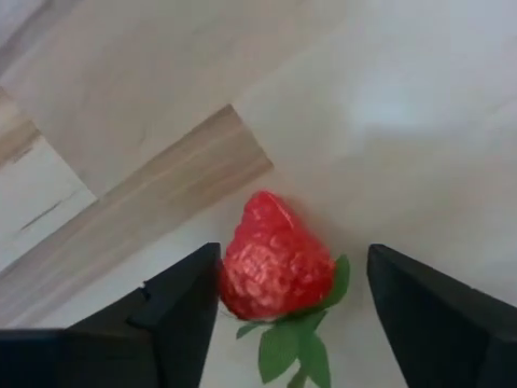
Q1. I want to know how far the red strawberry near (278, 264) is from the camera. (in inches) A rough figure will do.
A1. I'd say 3 inches.

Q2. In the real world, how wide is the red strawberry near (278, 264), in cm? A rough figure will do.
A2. About 3 centimeters across.

